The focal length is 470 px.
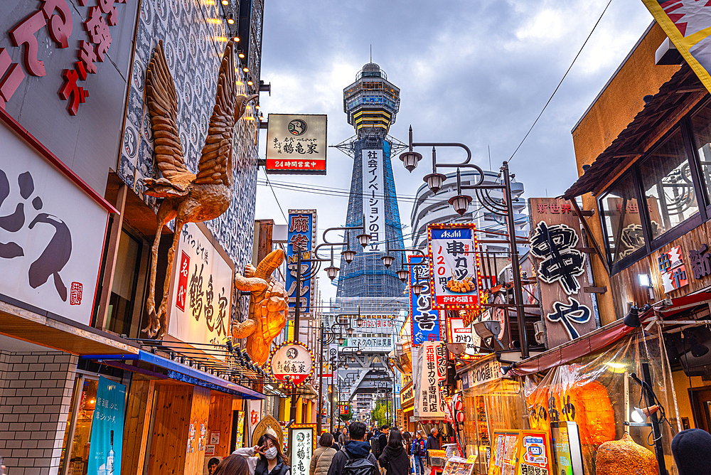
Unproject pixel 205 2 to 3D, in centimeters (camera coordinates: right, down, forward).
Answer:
(-378, -593, 1189)

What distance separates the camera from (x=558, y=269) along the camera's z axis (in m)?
10.7

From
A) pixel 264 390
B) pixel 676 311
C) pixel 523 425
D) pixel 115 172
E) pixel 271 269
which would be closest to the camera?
pixel 676 311

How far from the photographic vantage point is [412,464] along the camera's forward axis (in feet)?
61.6

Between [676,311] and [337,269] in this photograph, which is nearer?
[676,311]

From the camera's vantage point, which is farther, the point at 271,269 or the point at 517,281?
the point at 271,269

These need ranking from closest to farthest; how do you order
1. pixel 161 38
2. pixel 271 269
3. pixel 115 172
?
pixel 115 172 → pixel 161 38 → pixel 271 269

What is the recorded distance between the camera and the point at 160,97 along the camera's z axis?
8312 mm

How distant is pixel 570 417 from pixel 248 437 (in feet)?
34.2

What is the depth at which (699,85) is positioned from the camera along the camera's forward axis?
655 centimetres

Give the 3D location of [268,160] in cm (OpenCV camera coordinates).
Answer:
(-315, -279, 1705)

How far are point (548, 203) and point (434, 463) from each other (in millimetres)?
8399

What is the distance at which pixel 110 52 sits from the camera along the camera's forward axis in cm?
682

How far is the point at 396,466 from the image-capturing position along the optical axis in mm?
8555

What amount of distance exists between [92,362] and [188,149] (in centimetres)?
489

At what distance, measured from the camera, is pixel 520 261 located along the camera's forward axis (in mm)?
16453

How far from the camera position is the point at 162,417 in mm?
9992

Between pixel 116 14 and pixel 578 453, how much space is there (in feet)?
29.8

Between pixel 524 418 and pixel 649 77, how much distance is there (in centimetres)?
740

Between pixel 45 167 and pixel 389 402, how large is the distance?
257 feet

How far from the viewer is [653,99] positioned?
7312mm

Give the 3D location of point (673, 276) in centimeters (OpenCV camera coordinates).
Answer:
(518, 64, 768)

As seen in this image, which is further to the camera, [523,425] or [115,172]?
[523,425]
